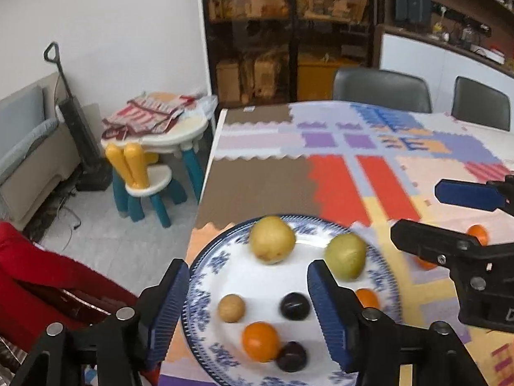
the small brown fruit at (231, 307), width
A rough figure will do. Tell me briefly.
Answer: Something like 25 millimetres.
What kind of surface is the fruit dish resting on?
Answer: It is resting on a table with a colourful patchwork-patterned covering.
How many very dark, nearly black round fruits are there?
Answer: Two
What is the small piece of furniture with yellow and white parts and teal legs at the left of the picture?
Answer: A child's chair
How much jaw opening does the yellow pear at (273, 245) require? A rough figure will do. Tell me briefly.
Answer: It measures about 47 millimetres.
